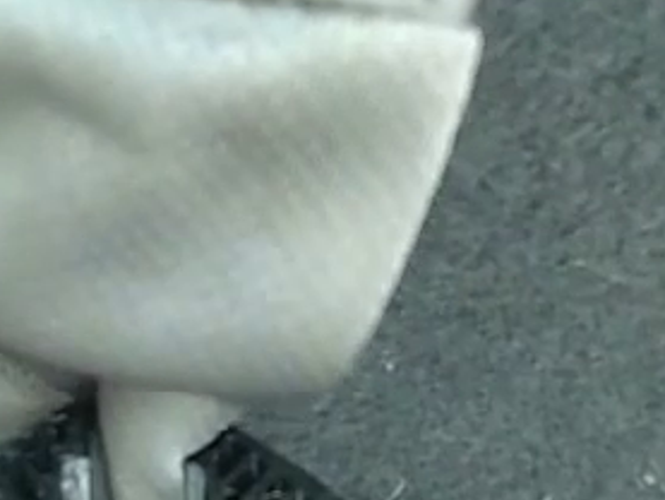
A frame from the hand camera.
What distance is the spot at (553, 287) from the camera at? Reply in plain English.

The spot at (553, 287) is at a depth of 143 mm.

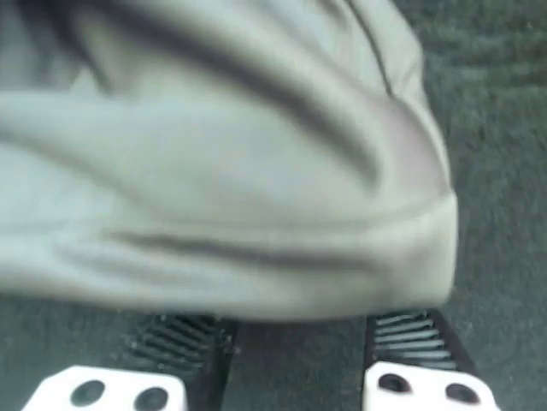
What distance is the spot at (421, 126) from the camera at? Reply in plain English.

The spot at (421, 126) is at a depth of 129 mm.

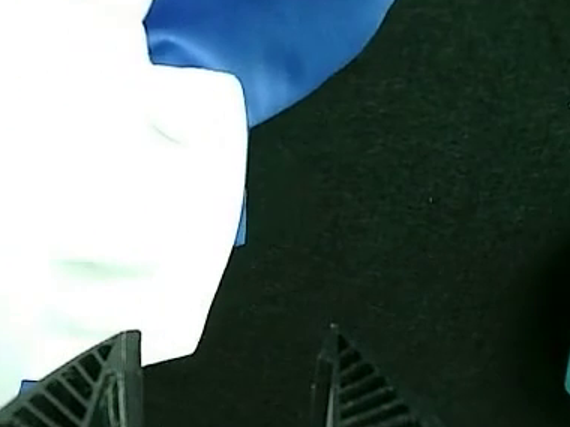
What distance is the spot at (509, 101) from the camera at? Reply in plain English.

The spot at (509, 101) is at a depth of 218 mm.

